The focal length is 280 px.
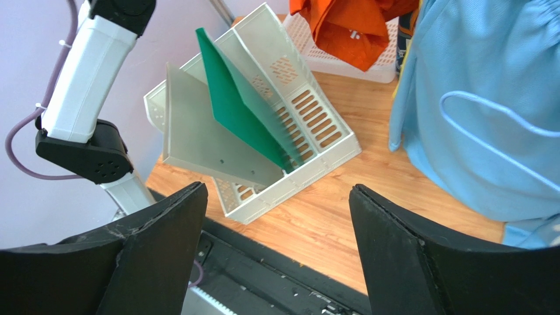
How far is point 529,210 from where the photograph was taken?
1.166ft

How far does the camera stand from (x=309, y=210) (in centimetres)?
63.8

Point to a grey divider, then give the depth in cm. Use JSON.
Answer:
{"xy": [197, 145], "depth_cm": 50.7}

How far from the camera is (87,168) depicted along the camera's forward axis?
1.369 ft

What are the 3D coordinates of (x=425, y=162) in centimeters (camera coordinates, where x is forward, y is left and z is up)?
(52.7, -27.9, -1.1)

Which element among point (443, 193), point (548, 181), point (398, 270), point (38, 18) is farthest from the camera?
point (38, 18)

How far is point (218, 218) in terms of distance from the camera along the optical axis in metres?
0.737

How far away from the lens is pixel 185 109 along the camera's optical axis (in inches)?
20.79

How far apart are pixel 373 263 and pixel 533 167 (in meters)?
0.292

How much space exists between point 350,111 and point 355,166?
5.80 inches

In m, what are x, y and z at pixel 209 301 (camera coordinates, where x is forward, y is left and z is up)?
(0.646, 0.154, -0.334)

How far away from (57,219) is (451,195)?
0.988 meters

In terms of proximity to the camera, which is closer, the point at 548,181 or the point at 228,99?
the point at 548,181

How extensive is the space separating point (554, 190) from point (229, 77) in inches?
18.05

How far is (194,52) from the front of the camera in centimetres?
100.7

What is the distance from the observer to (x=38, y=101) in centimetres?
69.1

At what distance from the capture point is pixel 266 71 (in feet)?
2.269

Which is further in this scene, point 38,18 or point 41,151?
point 38,18
